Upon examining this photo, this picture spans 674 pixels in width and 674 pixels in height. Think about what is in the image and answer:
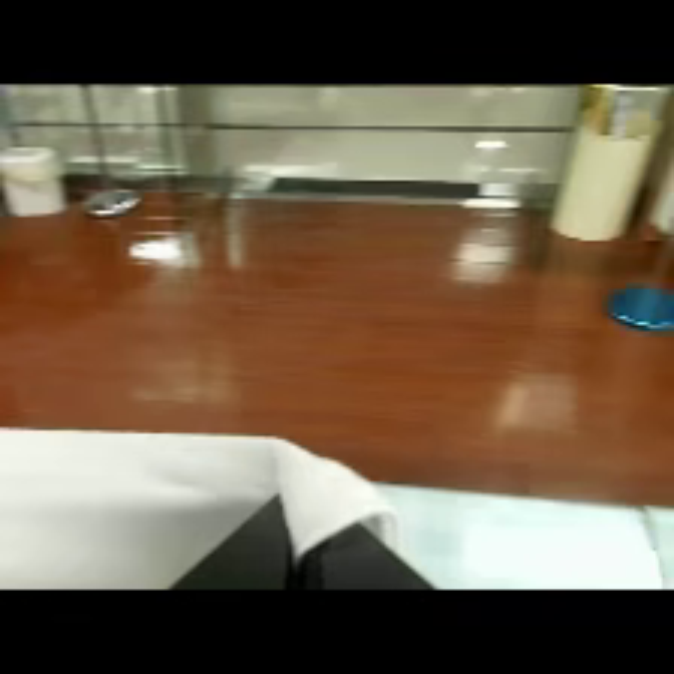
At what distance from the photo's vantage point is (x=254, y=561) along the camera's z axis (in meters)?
0.144

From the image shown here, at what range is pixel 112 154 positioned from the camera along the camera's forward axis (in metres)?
1.449

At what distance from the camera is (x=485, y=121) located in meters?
1.253

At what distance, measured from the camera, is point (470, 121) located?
1259mm

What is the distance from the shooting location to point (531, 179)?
130.0 centimetres

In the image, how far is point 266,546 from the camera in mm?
154
